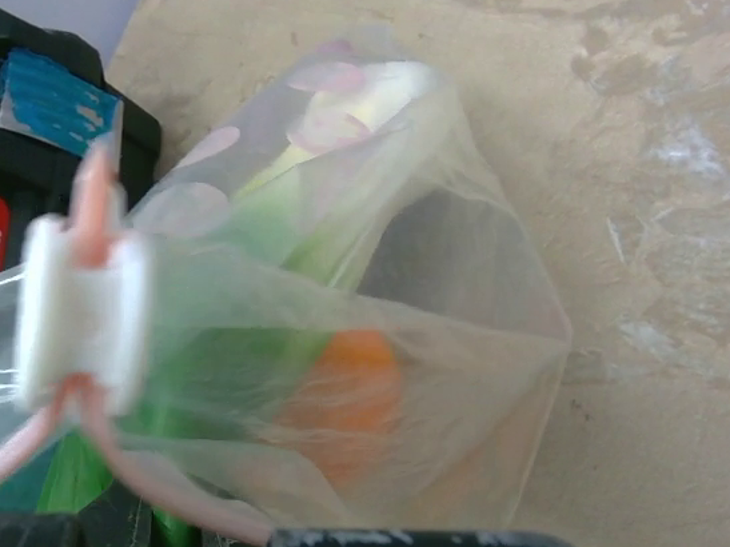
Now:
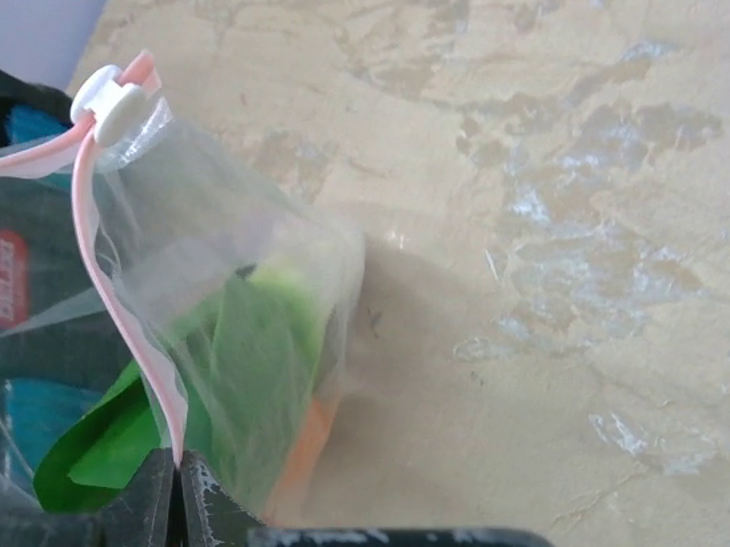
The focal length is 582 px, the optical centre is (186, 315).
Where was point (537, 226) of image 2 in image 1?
[698, 179]
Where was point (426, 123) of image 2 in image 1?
[528, 42]
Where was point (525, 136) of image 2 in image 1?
[686, 44]
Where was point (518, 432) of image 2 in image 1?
[643, 502]
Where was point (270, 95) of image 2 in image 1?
[326, 29]
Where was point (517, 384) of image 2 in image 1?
[646, 426]
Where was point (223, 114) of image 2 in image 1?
[271, 58]
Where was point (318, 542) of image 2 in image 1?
on the gripper
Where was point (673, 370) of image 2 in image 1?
out of view
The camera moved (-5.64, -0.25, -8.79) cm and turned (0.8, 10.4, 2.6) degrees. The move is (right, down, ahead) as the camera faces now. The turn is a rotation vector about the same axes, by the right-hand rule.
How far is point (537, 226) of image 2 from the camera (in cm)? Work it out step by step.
Same point in image 1: (698, 179)
Lens distortion: too large to triangulate
Depth by eye ≈ 32.6 cm
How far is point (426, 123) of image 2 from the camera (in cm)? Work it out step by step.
Same point in image 1: (528, 42)
Lens distortion: small
With the camera's turn undone = (528, 42) rotated by (-0.8, -10.4, -2.6) degrees = (386, 62)
Disparity in y = 62 − 123 = -61 px
Pixels from centre = 62 − 315 = -253 px
Depth = (focal length × move down − pixels from centre × move ahead) ÷ disparity = (582 × (-0.25) − (-253) × (-8.79)) ÷ (-61) = (-145.5 − 2223.87) ÷ (-61) = -2369.37 ÷ (-61) = 38.8 cm
